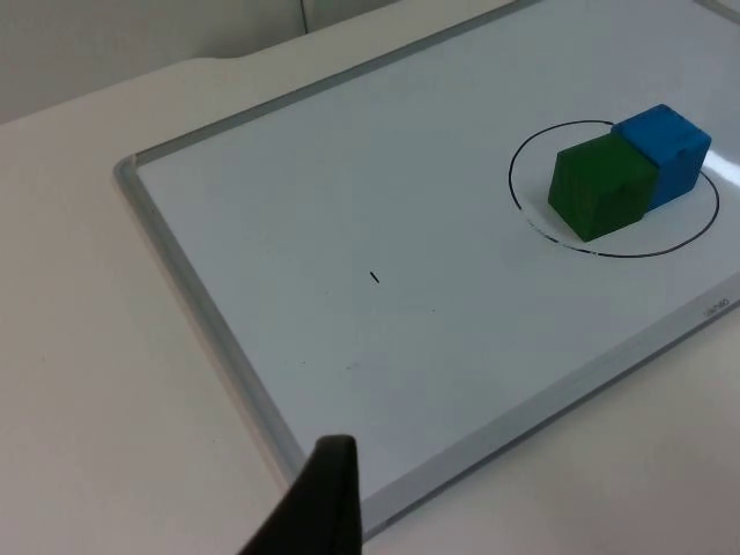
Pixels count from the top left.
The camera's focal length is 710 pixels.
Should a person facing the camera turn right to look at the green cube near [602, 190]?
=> no
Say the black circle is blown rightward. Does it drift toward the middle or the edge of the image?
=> the edge
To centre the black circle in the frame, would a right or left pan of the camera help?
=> right
